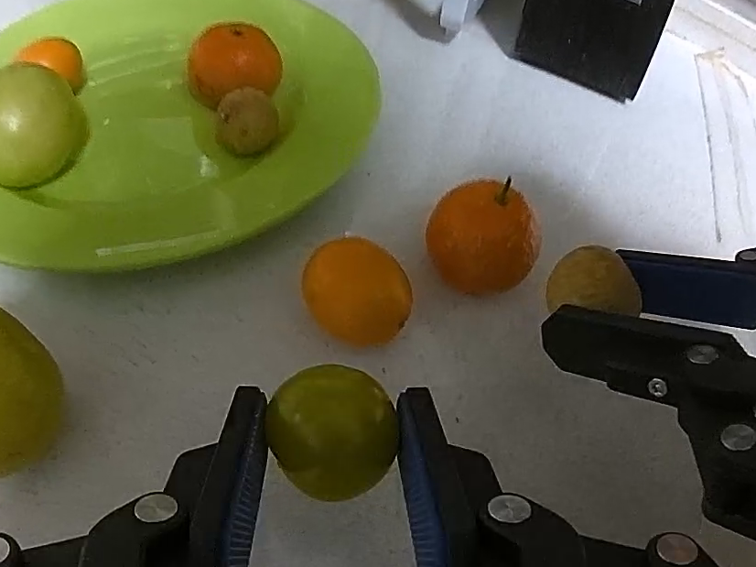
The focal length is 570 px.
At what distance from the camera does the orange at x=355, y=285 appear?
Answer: 168 mm
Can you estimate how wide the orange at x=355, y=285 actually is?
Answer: 35 mm
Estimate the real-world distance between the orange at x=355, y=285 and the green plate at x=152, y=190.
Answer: 96 mm
